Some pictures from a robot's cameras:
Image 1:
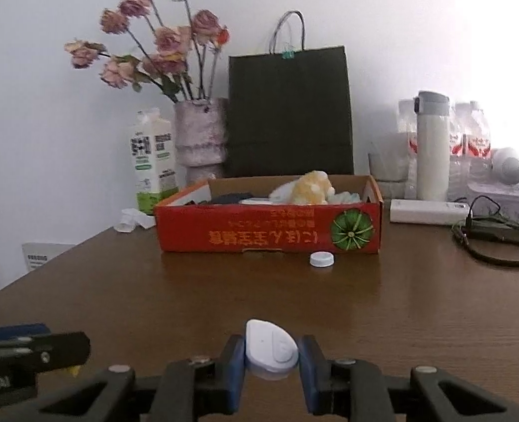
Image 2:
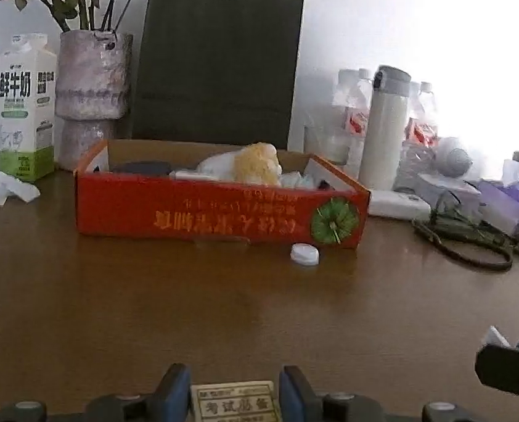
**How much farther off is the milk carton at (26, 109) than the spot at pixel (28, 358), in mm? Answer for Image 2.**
355 millimeters

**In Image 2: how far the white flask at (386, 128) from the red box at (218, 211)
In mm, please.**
374 millimeters

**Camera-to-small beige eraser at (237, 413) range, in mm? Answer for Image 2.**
125 millimeters

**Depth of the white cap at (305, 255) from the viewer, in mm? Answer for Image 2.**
482 millimeters

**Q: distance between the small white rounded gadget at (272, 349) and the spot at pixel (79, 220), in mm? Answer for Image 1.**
1183 millimeters

